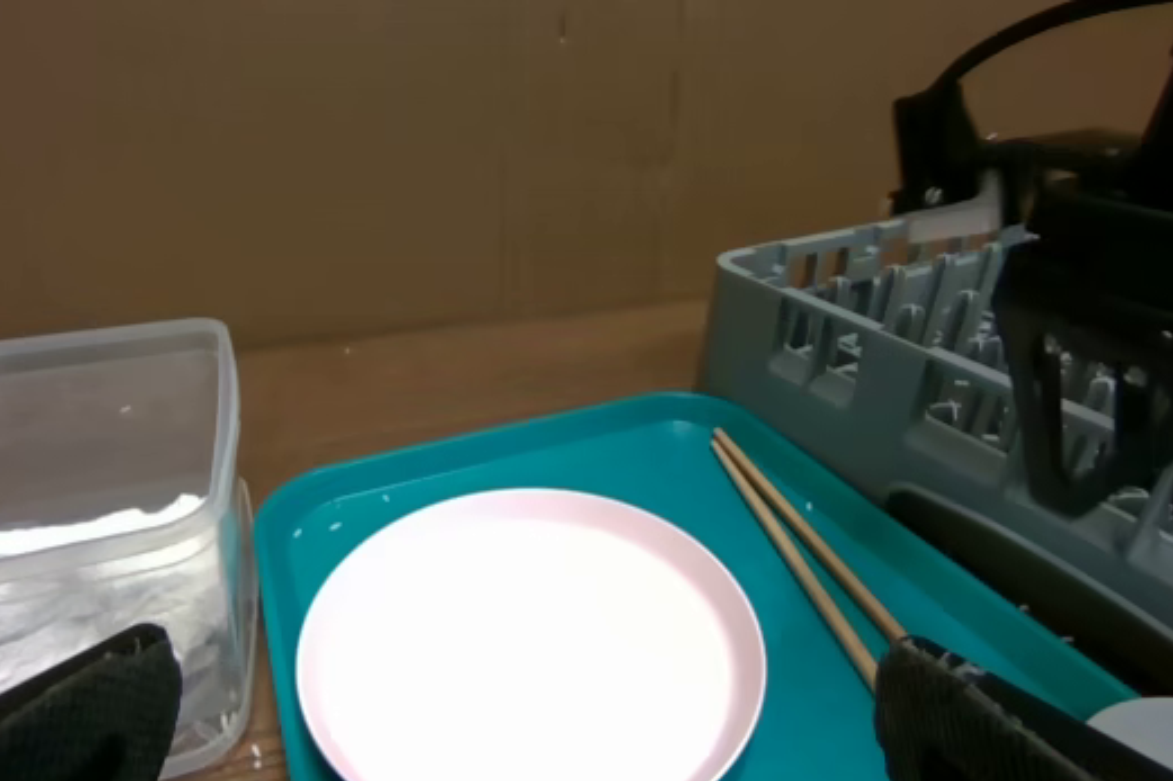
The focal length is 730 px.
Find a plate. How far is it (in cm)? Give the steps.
Position in the image: (532, 662)
Opposite edges: (298, 649), (764, 649)
Apparent size = 764 - 298 = 466 px
True size ≈ 18.5 cm
Depth = focal length · true size / apparent size = 730 · 18.5 / 466 = 29.0 cm
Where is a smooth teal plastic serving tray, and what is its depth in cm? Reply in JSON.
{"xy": [622, 451], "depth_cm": 45.1}
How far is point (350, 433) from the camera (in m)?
0.476
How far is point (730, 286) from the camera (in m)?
0.464
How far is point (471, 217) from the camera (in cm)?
58.7
